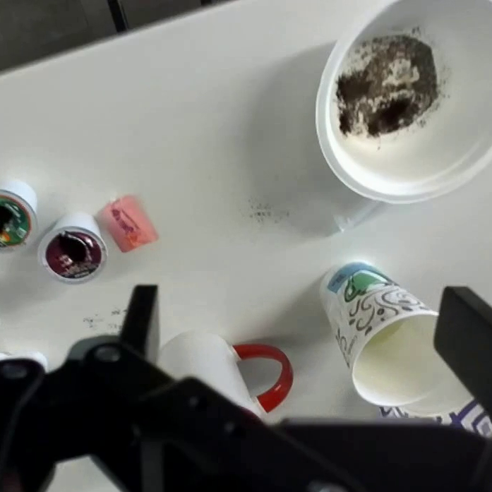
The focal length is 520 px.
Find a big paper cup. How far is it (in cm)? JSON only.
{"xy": [382, 320], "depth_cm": 38.0}
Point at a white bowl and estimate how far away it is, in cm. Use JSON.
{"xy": [404, 166], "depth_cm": 40.8}
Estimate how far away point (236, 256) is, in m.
0.455
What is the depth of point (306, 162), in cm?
42.4
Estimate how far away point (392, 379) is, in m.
0.437
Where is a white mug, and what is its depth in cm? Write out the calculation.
Position in the image: (197, 355)
Edge pixels: (174, 338), (288, 391)
Apparent size = sqrt((288 - 174)^2 + (391 - 338)^2) = 126 px
Physical size ≈ 11.5 cm
Distance from the camera = focal length * physical size / apparent size = 520 * 11.5 / 126 = 47.5 cm
